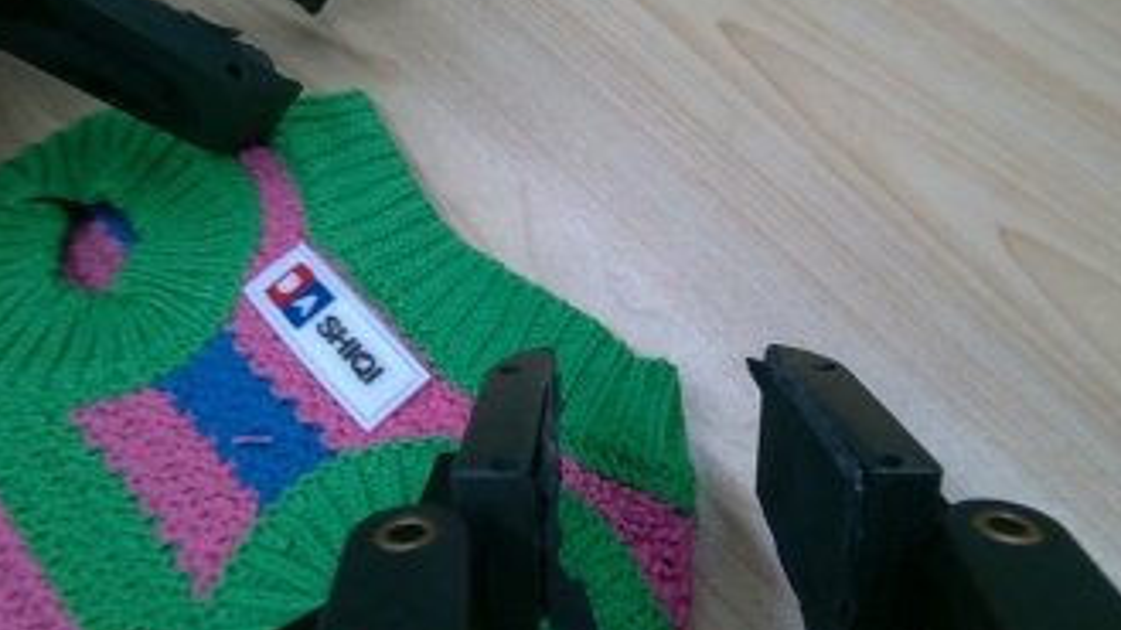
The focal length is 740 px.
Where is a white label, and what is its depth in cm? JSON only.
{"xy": [315, 311], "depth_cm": 13.2}
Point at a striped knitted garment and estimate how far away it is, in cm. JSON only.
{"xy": [131, 475], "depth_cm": 11.2}
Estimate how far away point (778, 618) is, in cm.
11.6
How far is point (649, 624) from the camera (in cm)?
9.3
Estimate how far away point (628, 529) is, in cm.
9.7
